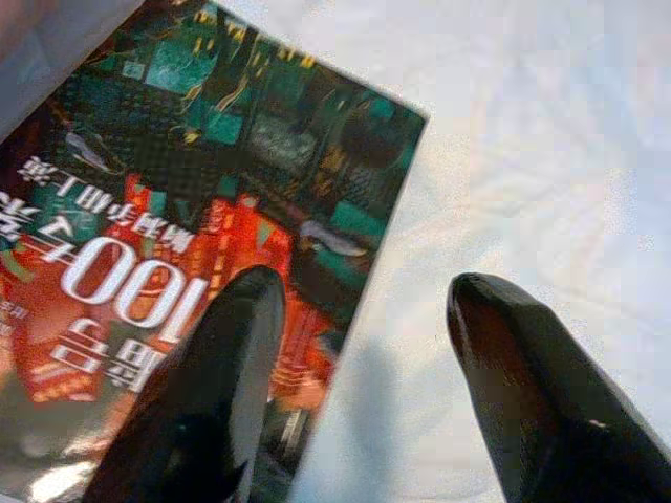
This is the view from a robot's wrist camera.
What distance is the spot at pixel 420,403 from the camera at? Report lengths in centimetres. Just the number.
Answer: 15.4
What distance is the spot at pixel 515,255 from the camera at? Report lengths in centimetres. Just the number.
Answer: 19.8
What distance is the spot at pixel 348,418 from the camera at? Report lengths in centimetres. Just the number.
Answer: 14.5
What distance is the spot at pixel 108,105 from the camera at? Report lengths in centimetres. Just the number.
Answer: 17.0
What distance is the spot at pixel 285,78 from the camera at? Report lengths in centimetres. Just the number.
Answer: 20.4
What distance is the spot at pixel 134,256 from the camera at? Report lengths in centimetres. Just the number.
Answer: 14.7
